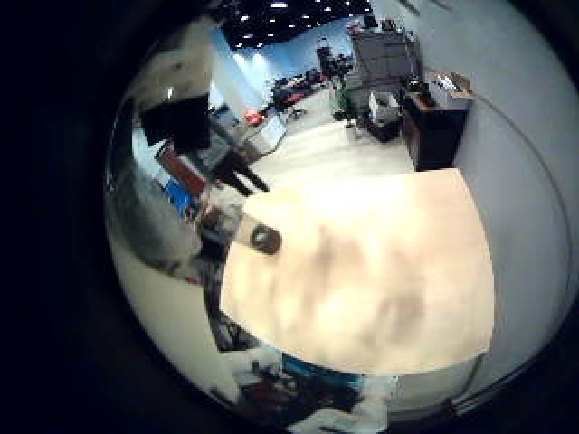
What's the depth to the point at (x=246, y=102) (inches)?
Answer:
~96.5 inches
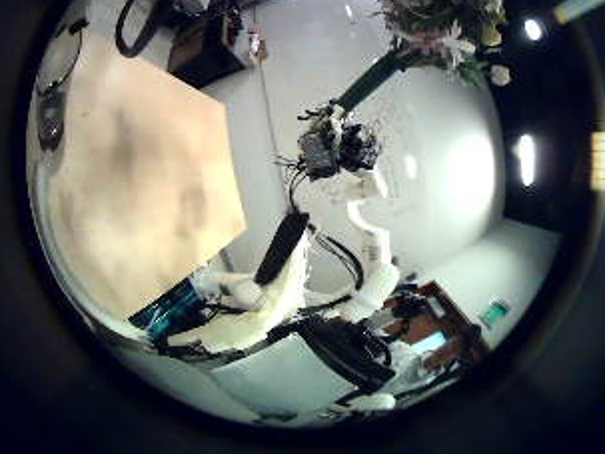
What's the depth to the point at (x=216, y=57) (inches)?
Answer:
~22.3 inches
